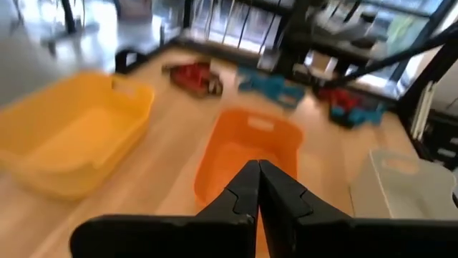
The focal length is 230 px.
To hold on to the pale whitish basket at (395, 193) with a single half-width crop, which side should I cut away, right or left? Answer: Left.
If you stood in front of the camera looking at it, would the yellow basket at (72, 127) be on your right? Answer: Yes.
